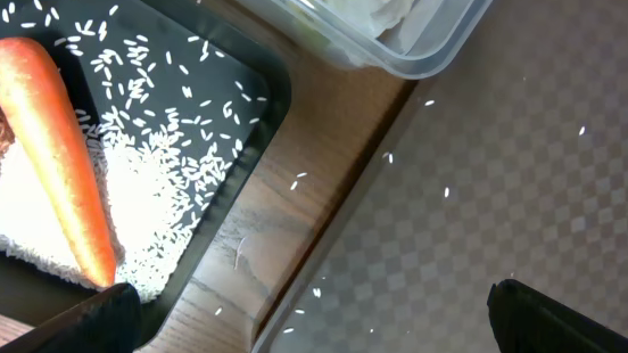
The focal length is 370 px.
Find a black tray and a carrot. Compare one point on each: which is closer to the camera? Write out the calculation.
Black tray: pixel (258, 91), depth ~ 22.9 cm
Carrot: pixel (54, 153), depth ~ 19.2 cm
Comparison: 19.2 < 22.9
Closer to the camera: carrot
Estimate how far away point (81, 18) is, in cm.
20.6
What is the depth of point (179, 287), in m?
0.236
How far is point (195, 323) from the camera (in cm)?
24.7
